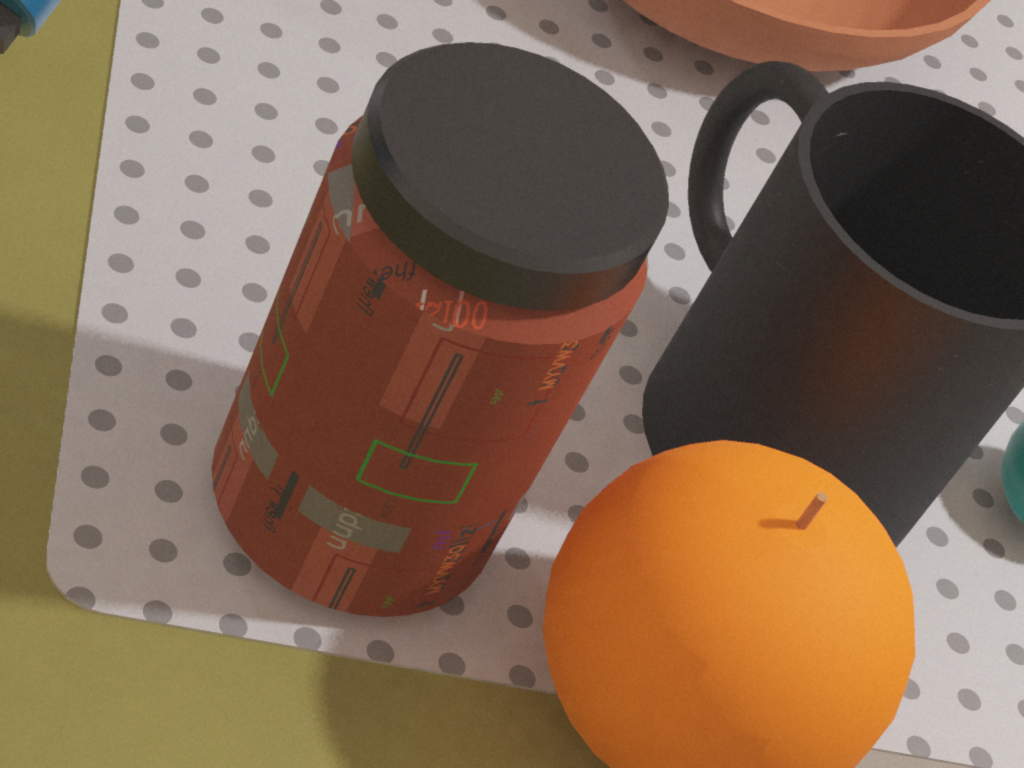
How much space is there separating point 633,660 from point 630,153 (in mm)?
105

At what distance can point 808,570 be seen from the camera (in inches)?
18.37

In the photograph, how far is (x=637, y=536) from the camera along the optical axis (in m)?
0.473

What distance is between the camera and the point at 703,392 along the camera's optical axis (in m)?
0.558

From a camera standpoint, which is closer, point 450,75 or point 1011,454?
point 450,75

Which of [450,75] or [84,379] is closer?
[450,75]

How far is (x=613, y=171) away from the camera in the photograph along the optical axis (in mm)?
453

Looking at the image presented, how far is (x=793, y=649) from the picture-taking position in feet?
1.509

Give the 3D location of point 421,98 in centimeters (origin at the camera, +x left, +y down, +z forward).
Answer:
(1.8, -5.7, 44.7)

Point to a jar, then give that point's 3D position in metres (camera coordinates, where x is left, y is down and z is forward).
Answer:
(436, 326), at (0.015, -0.011, 0.438)

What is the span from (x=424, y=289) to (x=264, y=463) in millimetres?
74

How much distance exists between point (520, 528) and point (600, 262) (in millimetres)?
129

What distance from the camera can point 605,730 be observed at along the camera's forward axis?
47.7 cm

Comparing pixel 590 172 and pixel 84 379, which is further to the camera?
pixel 84 379

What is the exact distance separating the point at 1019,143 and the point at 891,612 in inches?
5.64

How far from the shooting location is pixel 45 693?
0.474 meters

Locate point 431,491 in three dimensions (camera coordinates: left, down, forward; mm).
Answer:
(17, 23, 474)

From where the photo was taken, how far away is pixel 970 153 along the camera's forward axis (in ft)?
1.856
